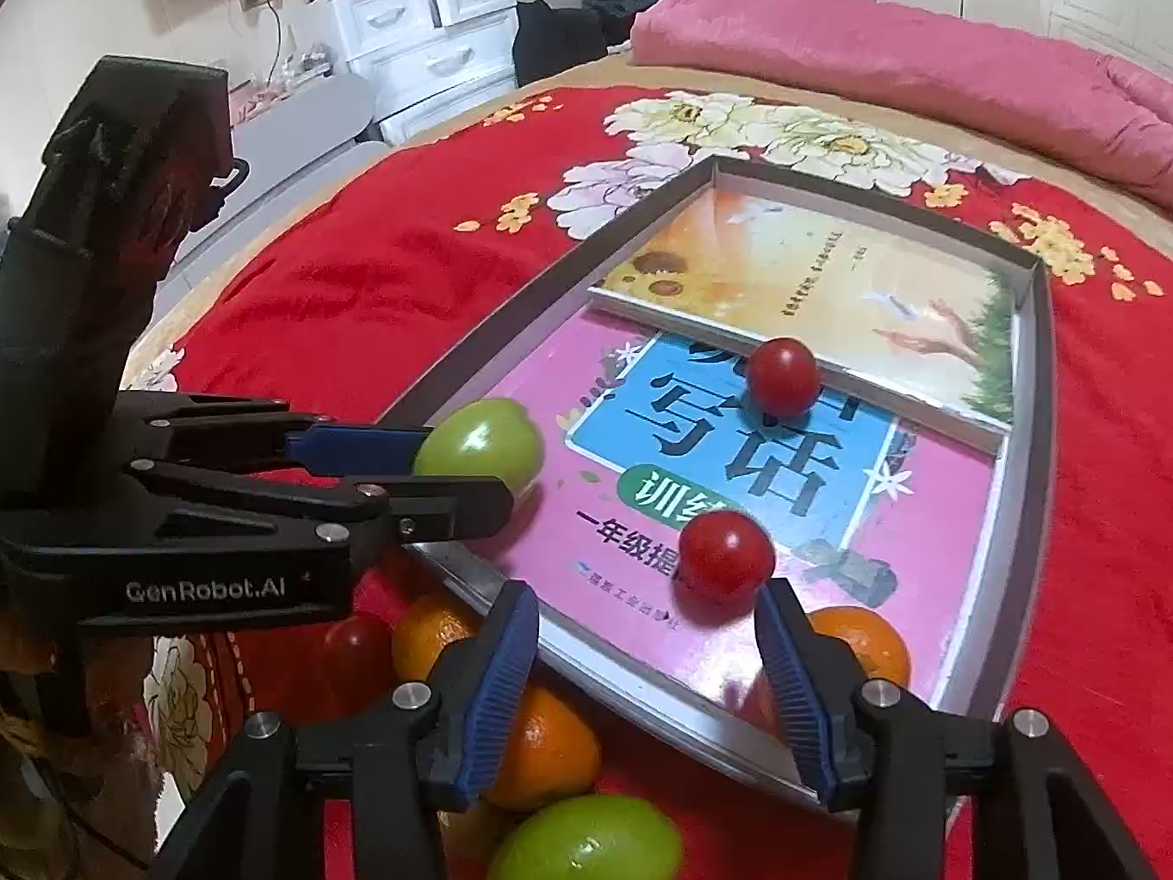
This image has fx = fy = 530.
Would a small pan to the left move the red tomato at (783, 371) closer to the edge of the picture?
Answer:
yes
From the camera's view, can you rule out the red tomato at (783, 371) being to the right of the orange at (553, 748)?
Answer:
no
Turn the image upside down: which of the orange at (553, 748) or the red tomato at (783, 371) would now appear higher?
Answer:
the orange
